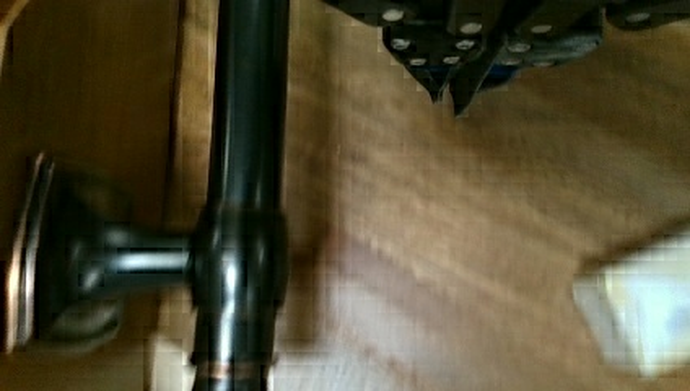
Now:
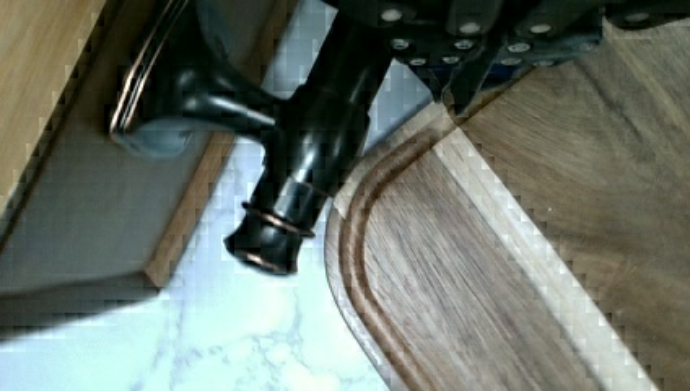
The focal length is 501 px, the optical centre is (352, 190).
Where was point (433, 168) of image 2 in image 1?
out of view
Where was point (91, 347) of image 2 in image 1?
out of view
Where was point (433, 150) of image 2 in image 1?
out of view
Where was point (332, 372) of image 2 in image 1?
out of view
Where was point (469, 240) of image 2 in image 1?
out of view
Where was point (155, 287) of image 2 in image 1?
out of view
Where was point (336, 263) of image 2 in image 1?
out of view
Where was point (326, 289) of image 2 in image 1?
out of view
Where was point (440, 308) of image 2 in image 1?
out of view
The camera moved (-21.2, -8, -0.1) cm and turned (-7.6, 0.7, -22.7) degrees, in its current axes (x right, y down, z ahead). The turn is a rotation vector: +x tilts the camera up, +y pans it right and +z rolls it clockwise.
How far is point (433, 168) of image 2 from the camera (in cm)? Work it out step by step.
Same point in image 1: out of view, so can't triangulate
Depth ≈ 21.6 cm
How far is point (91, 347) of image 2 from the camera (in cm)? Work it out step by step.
Same point in image 1: out of view, so can't triangulate
Depth ≈ 22.2 cm
